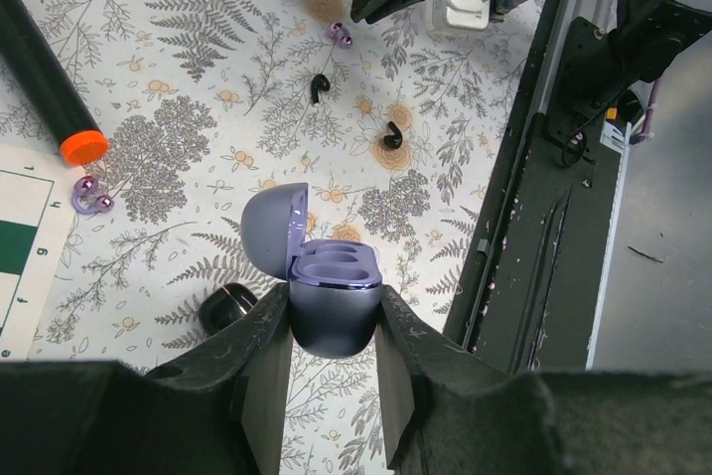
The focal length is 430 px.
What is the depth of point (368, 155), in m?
0.413
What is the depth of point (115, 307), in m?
0.317
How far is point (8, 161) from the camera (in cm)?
32.0
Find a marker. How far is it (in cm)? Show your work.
Pixel: (20, 43)
Edges: (20, 86), (59, 62)
Apparent size = √((59 − 20)² + (86 − 62)²) = 46 px
Real size ≈ 3.3 cm
Distance = focal length × real size / apparent size = 430 × 3.3 / 46 = 30.8 cm
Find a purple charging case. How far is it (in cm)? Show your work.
Pixel: (327, 268)
Edges: (271, 188), (365, 346)
Apparent size = √((365 − 271)² + (346 − 188)²) = 184 px
Real size ≈ 5.3 cm
Distance = focal length × real size / apparent size = 430 × 5.3 / 184 = 12.4 cm
